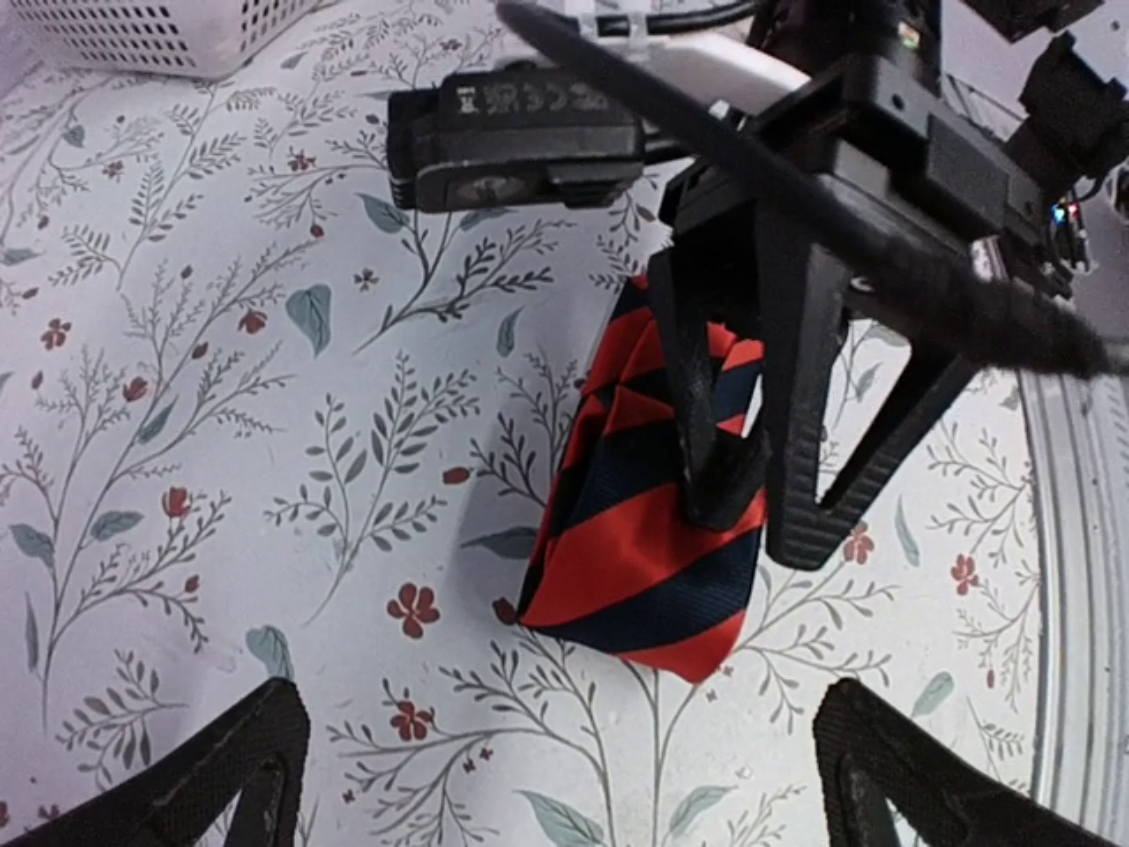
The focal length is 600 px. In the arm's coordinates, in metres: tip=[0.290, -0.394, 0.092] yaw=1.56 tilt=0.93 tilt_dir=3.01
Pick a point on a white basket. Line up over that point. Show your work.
White basket: pixel (201, 39)
Spot straight below the gripper: (515, 711)
Gap right in the picture: about -0.190 m
Gap up in the picture: about 0.294 m
Picture right, in the arm's axes = (cos(yaw), sin(yaw)) = (cos(1.56), sin(1.56)) = (0.011, 1.000)
Picture up, in the arm's axes = (-sin(yaw), cos(yaw)) = (-1.000, 0.011)
Move = gap right * picture right + gap up * picture up = -0.190 * (0.011, 1.000) + 0.294 * (-1.000, 0.011) = (-0.296, -0.187) m
New position = tip + move = (0.290, -0.394) + (-0.296, -0.187) = (-0.006, -0.581) m
Length of the move = sqrt((-0.296)^2 + (-0.187)^2) = 0.350 m
Lined up to begin with (within 0.02 m)? 0.350 >= 0.02, so no
